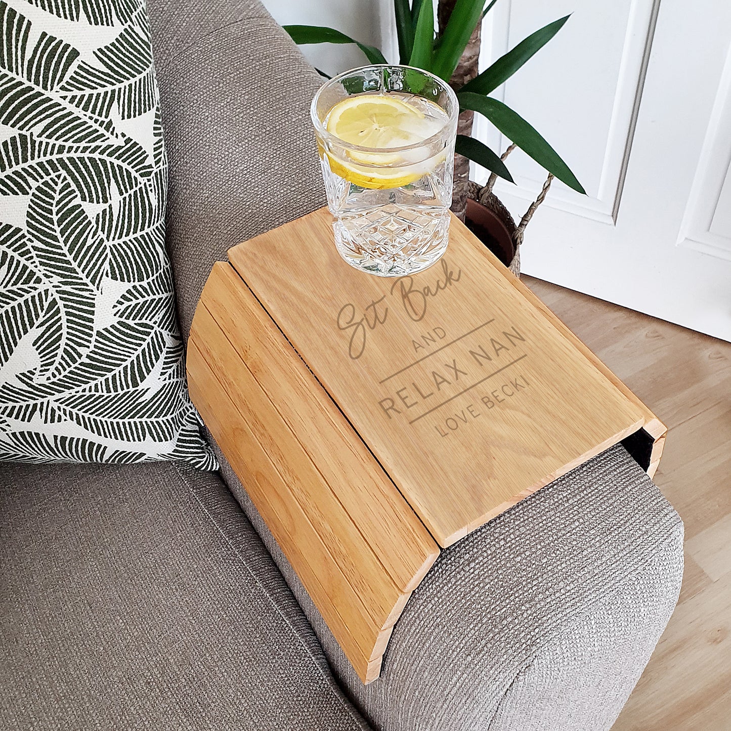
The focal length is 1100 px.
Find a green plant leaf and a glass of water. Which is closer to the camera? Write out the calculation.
Green plant leaf: pixel (520, 134), depth: about 86.3 cm
Glass of water: pixel (388, 166), depth: about 61.7 cm
Depths: 61.7 < 86.3
Closer to the camera: glass of water
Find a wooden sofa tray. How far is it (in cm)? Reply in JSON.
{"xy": [392, 410], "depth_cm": 61.8}
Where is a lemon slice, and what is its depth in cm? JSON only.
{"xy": [380, 135], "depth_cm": 62.9}
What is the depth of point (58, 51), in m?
0.685
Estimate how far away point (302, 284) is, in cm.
67.6
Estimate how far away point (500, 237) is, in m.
1.076
